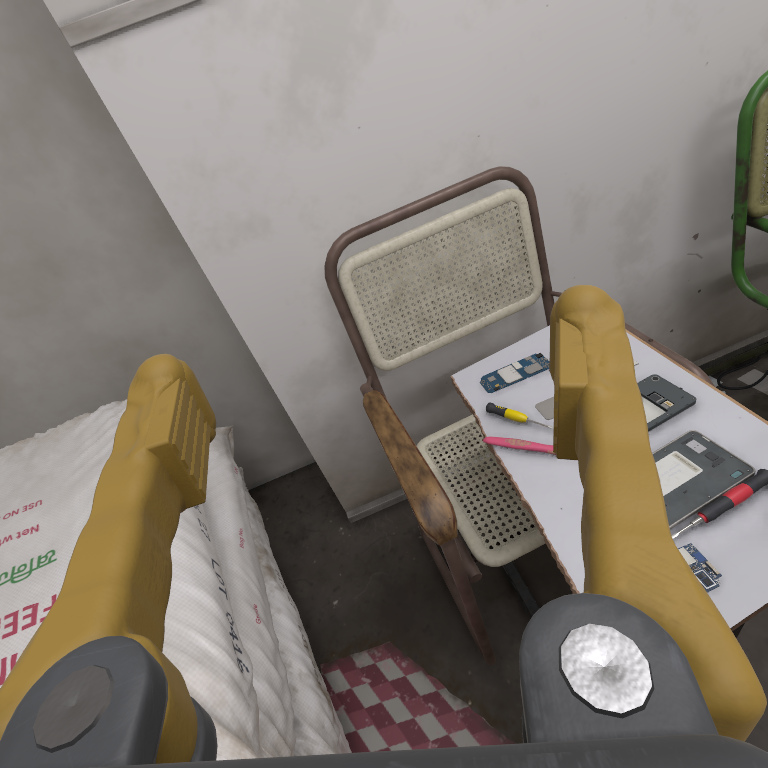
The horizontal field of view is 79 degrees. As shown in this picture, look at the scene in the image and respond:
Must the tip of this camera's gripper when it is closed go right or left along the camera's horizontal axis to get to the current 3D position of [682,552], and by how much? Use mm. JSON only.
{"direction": "right", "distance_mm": 302}

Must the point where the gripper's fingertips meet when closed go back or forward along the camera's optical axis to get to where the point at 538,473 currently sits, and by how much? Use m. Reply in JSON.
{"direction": "forward", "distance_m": 0.440}

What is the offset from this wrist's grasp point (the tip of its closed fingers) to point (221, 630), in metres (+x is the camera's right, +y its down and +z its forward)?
(-0.207, 0.326, 0.462)

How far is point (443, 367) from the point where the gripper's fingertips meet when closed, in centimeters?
108.2

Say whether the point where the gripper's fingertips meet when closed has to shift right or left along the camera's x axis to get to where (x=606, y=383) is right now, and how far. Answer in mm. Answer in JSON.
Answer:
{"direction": "right", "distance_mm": 49}

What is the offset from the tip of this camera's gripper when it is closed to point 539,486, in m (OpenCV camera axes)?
(0.194, 0.131, 0.426)

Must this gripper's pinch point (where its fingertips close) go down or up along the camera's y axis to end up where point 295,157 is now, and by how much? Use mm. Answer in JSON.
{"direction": "up", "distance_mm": 400}

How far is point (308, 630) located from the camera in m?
1.219

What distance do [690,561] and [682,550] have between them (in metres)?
0.012

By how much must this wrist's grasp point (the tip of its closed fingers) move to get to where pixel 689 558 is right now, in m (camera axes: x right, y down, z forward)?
(0.305, 0.178, 0.318)

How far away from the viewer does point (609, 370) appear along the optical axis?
3.83 inches

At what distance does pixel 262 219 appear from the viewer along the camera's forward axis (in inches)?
34.30

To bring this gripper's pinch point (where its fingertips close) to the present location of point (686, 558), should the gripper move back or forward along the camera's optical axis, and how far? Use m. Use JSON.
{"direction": "forward", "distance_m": 0.318}

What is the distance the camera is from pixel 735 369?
1.445 m

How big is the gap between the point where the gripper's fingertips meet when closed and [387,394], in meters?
1.069

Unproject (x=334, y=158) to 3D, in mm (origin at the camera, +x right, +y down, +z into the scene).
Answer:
(-91, -414, 846)

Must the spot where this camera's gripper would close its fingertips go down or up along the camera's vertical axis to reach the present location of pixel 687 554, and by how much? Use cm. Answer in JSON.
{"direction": "down", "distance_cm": 17.5}

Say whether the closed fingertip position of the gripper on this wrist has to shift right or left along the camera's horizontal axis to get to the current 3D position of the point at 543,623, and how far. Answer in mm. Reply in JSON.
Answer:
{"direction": "right", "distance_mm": 23}
